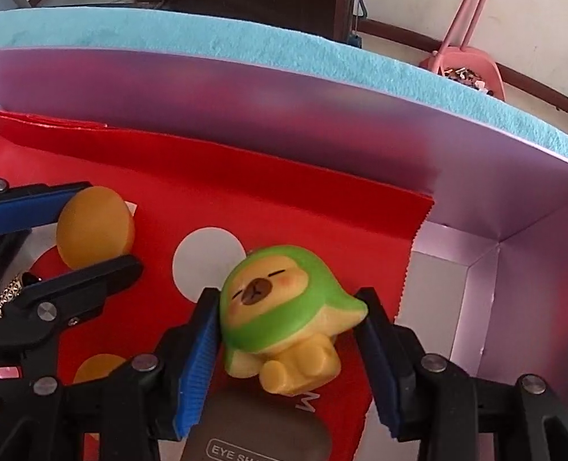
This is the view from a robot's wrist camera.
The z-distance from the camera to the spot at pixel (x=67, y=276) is 0.11 meters.
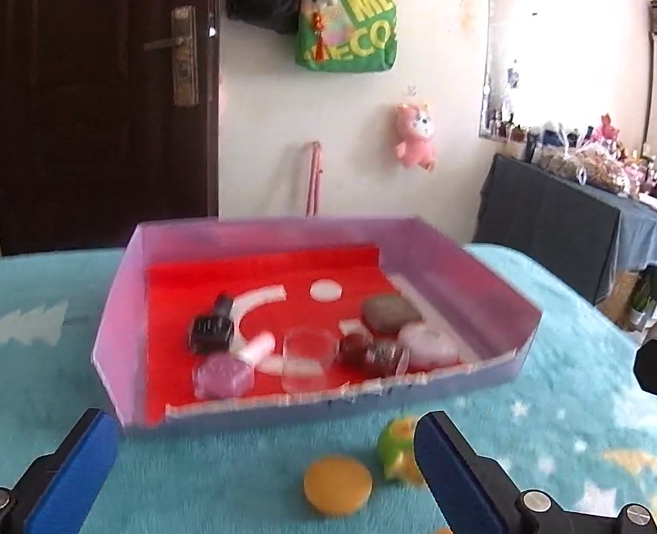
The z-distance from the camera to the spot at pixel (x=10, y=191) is 1.00 meters.
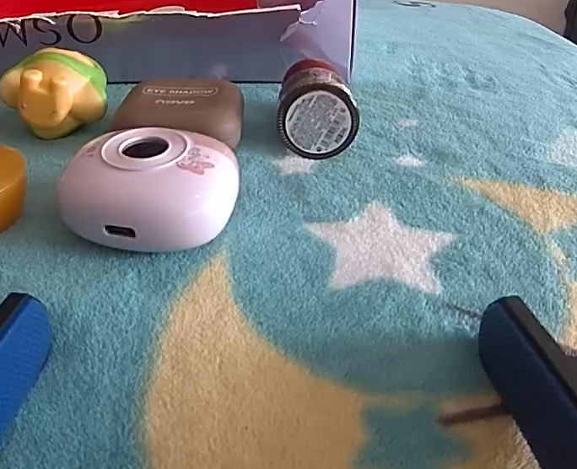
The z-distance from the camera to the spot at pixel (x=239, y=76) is 0.25 meters.
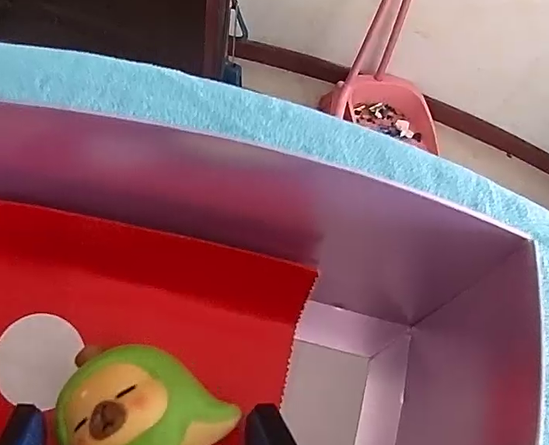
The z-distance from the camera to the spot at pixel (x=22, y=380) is 0.13 meters.
